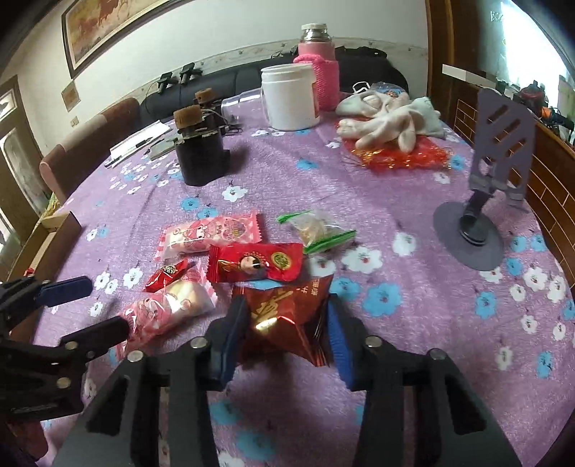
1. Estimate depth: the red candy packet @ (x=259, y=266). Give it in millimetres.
139 mm
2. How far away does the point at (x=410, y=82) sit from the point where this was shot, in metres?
1.020 m
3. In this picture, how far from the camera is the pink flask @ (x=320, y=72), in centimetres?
30.1 cm
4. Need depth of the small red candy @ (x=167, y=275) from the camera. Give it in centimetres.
14.5 cm
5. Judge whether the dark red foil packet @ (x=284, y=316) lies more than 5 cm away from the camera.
yes
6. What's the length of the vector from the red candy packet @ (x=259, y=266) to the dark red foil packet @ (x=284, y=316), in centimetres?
4.7 cm
